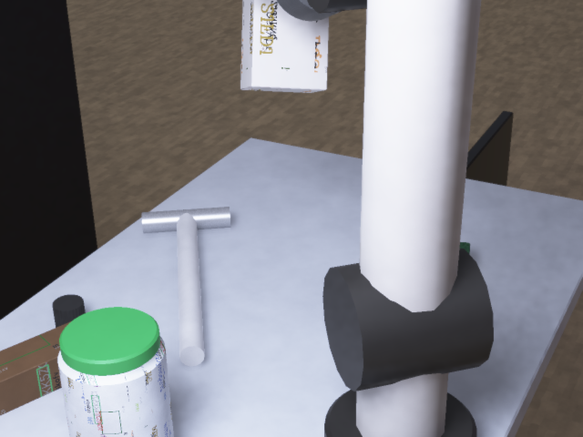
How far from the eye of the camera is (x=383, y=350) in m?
0.74

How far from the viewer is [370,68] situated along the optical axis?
2.216 ft

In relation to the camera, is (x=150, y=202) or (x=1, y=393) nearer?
(x=1, y=393)

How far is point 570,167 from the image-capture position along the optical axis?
10.760 feet

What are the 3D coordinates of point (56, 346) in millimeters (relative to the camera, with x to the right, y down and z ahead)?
(-229, 125, 950)

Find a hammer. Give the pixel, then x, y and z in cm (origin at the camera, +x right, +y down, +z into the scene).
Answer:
(188, 269), at (-11.7, 5.8, 109.8)

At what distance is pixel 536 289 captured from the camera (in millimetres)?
1097

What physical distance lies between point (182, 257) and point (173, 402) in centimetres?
23.8

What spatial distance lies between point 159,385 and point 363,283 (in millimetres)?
192

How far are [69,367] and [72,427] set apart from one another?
0.197 feet

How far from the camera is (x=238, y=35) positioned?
465.2 centimetres

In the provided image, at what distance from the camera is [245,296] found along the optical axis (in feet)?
3.59

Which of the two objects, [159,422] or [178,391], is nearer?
[159,422]

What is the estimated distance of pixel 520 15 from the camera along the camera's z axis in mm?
4882

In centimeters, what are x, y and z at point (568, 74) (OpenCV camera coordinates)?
(116.8, -60.8, 409.6)

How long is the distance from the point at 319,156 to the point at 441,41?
0.79m

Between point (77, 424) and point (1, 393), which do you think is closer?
point (77, 424)

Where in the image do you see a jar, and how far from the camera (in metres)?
(115, 375), 0.770 metres

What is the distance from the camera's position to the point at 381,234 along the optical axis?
722 mm
